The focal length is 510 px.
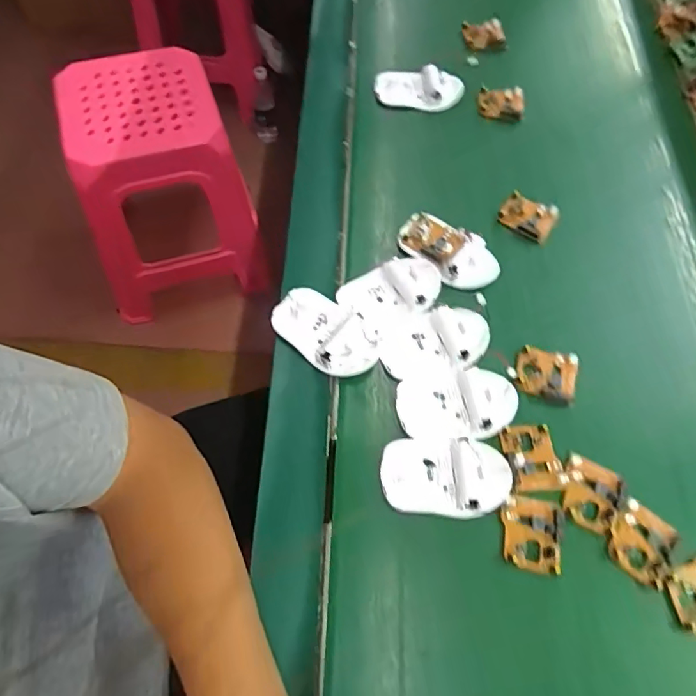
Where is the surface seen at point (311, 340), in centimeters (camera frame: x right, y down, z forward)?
(-3.2, -0.7, 43.9)

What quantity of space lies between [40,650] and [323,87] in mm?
611

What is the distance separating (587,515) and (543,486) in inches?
1.46

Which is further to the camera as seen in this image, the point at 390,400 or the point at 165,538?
the point at 390,400

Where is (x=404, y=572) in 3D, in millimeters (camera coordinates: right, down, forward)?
(44, 177, 410)

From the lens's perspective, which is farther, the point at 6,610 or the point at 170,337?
the point at 170,337

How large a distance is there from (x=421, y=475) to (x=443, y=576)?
0.083 meters

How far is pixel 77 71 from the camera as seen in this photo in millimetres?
995

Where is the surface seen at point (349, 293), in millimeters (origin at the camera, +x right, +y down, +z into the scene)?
(1, -50, 469)

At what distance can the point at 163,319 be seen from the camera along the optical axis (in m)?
1.271

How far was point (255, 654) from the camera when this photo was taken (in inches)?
12.43

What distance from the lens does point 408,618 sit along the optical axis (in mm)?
391

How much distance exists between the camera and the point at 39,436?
0.292m

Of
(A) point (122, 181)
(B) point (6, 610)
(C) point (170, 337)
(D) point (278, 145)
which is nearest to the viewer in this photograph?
(B) point (6, 610)

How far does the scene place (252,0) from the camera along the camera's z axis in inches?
53.37

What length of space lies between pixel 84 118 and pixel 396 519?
93.2 centimetres

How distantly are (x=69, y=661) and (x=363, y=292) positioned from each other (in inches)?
15.56

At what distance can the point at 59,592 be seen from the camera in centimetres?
41.7

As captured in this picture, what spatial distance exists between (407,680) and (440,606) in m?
0.058

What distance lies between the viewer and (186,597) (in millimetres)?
326

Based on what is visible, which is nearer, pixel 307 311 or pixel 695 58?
pixel 307 311

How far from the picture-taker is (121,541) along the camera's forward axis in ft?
1.097

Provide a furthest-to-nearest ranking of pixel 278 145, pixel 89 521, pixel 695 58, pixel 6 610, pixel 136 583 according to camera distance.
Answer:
1. pixel 278 145
2. pixel 695 58
3. pixel 89 521
4. pixel 6 610
5. pixel 136 583
